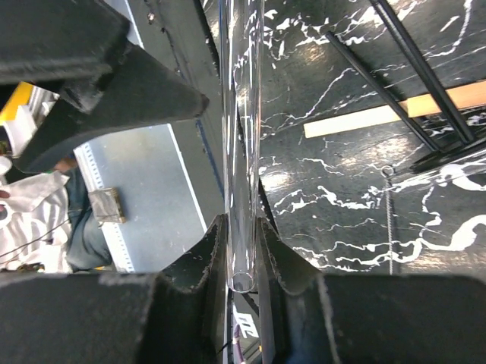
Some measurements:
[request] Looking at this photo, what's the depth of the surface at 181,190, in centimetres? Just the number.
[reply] 44.5
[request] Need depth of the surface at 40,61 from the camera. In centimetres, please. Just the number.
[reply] 7.3
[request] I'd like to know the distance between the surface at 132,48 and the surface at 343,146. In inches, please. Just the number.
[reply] 7.0
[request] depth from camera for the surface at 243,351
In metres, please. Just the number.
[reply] 0.442
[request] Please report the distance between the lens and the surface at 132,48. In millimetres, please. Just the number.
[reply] 161
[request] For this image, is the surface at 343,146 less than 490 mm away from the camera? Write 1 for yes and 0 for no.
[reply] 1
